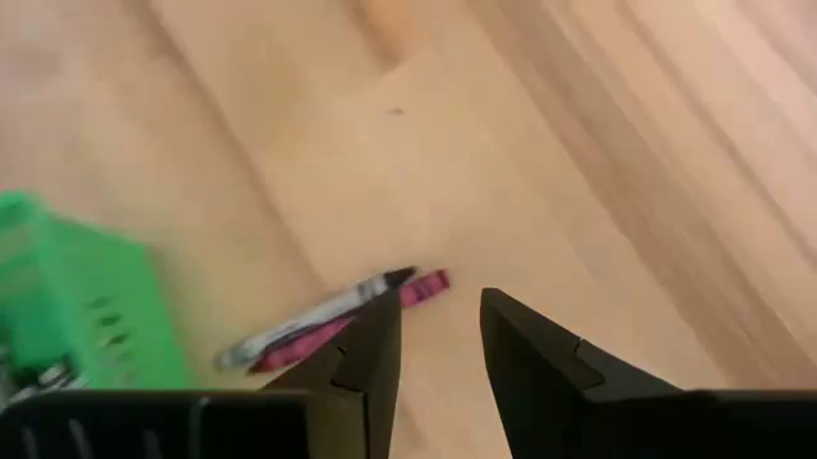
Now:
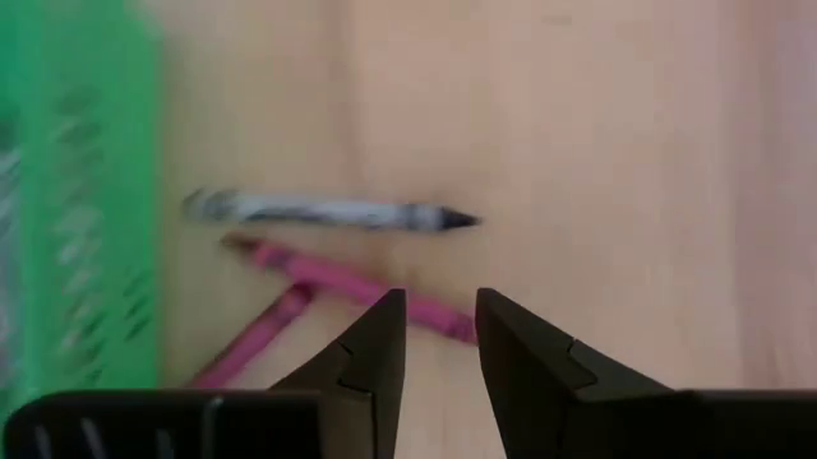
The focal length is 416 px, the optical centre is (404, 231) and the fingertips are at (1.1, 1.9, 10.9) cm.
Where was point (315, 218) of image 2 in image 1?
[303, 328]
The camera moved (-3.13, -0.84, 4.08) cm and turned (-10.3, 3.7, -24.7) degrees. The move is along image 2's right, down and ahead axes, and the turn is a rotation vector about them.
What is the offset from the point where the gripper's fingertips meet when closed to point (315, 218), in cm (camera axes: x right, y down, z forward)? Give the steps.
Same point in image 1: (303, 328)
Lens distortion: small
Without the rotation = (303, 328) rotated by (10.3, -3.7, 24.7) degrees = (261, 198)
Parallax in x = 261 - 315 = -54 px
Pixels from centre = 261 - 404 = -143 px
Depth = (focal length × move right - pixels from centre × move ahead) / parallax = (416 × (-3.13) - (-143) × 4.08) / (-54) = (-1302.08 - (-583.44)) / (-54) = -718.64 / (-54) = 13.3 cm
Right of the camera = (x - centre x) × depth / focal length = (315 - 404) × 13.3 / 416 = -2.8 cm
Down from the camera = (y - centre y) × depth / focal length = (218 - 231) × 13.3 / 416 = -0.4 cm
From the fingertips = (right, down, depth) - fingertips = (-2.8, -0.4, 13.3) - (1.1, 1.9, 10.9) = (-3.9, -2.3, 2.4) cm
If I closed now, would that point be between the fingertips? no
